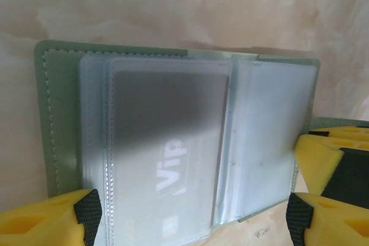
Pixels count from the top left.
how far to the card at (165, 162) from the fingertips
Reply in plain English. It's 2.5 cm.
